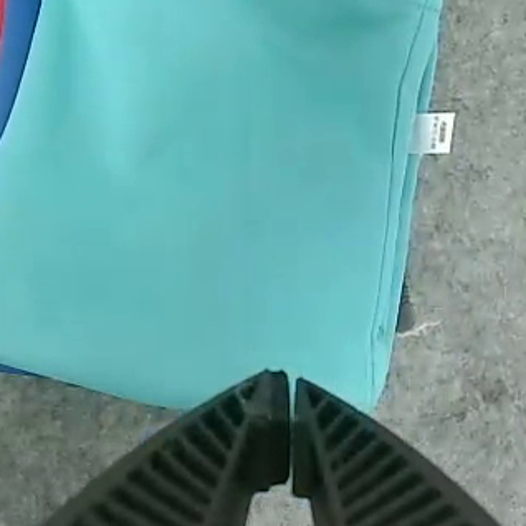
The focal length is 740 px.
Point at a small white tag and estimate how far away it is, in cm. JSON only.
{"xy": [432, 131], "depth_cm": 24.7}
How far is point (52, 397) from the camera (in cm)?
29.0
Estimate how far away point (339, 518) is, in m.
0.097
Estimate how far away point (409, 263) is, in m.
0.338
